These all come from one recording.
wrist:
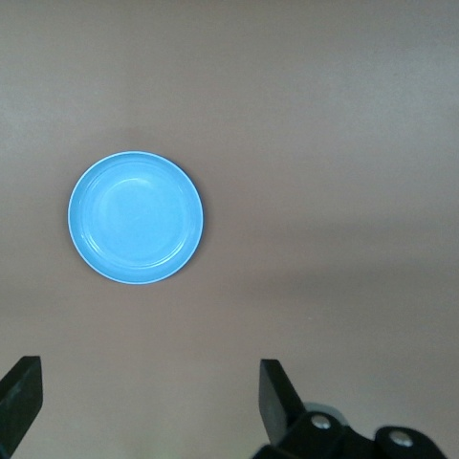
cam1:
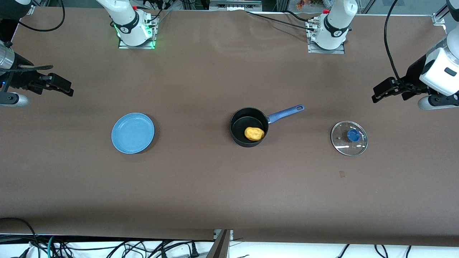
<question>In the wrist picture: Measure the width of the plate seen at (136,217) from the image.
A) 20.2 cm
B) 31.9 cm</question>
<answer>A) 20.2 cm</answer>
